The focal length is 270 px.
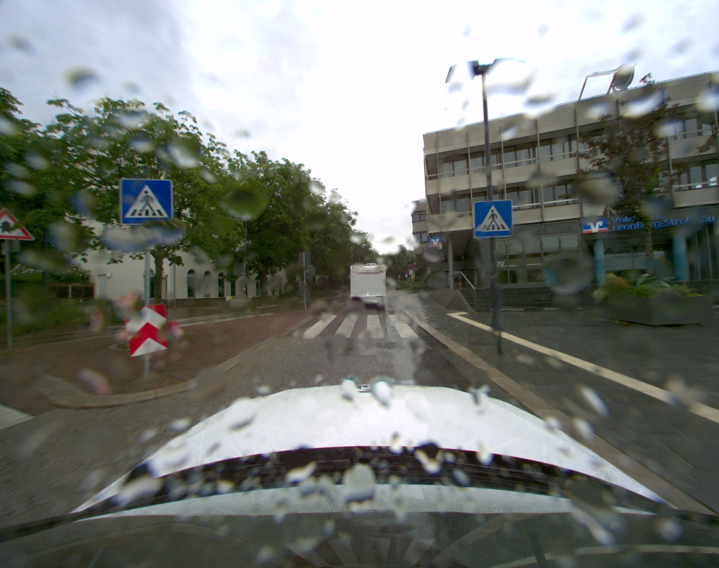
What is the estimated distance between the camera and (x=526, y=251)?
1725 cm

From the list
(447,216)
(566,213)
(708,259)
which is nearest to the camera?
(447,216)

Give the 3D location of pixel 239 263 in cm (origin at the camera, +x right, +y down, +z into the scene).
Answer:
(-836, -126, 1802)

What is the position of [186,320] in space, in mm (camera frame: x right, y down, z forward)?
(-3039, 638, 4598)

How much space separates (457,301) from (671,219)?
1359cm

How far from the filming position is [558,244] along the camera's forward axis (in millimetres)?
16752

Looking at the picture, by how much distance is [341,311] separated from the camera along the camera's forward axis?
49.3 ft

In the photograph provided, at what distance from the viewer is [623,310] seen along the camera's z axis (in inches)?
300

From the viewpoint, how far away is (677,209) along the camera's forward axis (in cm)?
1822

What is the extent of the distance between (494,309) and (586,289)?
423 centimetres

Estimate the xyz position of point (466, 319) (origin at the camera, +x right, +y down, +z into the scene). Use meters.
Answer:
(3.71, 1.31, 9.77)

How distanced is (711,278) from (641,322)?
10.1 m

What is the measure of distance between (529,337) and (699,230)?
58.9 ft

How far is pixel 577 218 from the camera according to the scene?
2017cm

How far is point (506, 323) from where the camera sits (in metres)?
8.30

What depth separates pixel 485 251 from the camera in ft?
59.0

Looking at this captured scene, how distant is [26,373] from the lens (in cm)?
499

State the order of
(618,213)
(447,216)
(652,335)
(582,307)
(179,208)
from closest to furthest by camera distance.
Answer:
(179,208) < (447,216) < (652,335) < (618,213) < (582,307)

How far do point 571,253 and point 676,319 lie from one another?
14848 mm

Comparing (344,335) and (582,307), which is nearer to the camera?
(344,335)

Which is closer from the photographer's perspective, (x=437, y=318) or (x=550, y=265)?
(x=437, y=318)

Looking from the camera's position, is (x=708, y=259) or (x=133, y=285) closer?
(x=708, y=259)

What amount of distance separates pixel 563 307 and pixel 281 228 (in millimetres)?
19669
